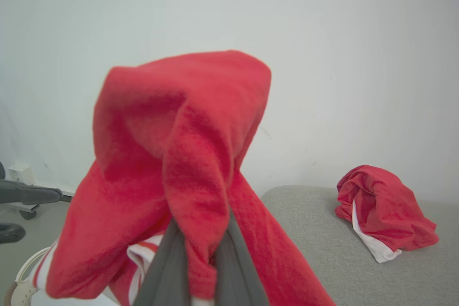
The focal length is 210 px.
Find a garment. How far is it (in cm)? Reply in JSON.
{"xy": [393, 228], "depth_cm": 29.6}
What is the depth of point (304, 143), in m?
0.600
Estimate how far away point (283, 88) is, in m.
0.550
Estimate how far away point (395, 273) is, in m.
0.274
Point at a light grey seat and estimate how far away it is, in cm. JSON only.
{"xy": [429, 277], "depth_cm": 26.1}
